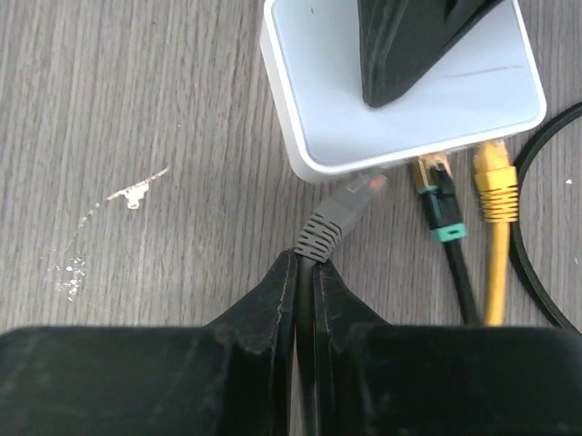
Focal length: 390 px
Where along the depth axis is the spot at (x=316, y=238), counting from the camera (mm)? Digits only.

130

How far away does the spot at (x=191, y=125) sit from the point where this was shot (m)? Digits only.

0.152

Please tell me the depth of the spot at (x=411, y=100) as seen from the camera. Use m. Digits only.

0.137

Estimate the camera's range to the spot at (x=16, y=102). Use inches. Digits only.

5.7

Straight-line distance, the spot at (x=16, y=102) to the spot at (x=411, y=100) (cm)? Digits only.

14.0

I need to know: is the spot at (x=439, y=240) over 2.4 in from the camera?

yes

